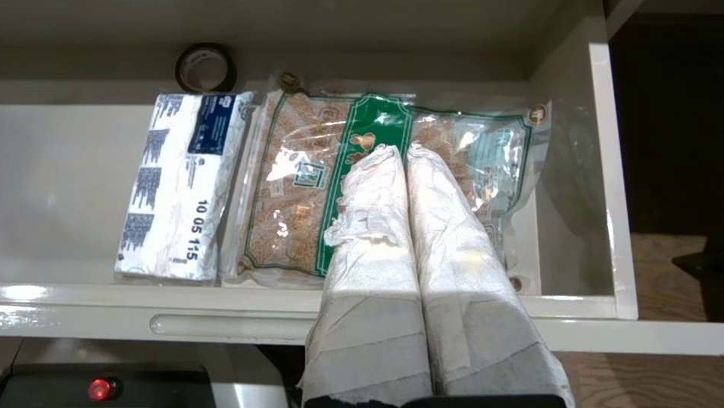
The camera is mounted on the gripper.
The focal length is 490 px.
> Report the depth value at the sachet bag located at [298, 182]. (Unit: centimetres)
46.7 cm
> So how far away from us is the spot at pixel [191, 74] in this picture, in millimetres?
524 mm
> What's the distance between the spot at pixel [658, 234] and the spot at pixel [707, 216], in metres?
0.111 m
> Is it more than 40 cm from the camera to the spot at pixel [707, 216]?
yes
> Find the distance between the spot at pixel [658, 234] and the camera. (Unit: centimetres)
90.8 cm
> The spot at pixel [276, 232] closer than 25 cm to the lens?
no
